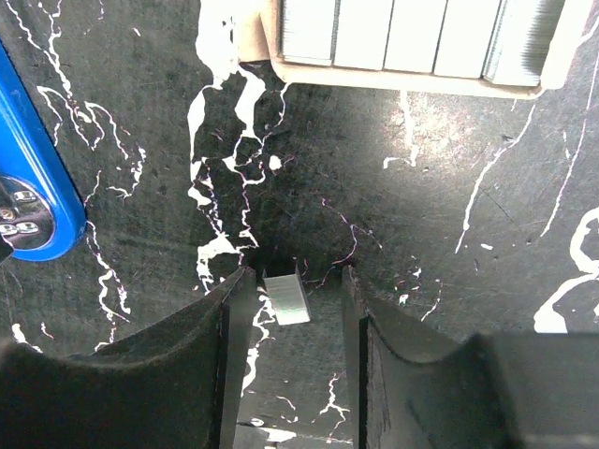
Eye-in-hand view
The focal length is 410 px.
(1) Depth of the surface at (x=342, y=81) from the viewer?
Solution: Roughly 10.3 cm.
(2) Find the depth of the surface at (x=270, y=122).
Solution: Roughly 12.1 cm from the viewpoint.
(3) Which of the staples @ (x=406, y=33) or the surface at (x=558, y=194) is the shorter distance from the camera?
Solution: The staples @ (x=406, y=33) are closer to the camera.
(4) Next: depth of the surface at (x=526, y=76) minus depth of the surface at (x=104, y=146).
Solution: Looks like -3.0 cm.
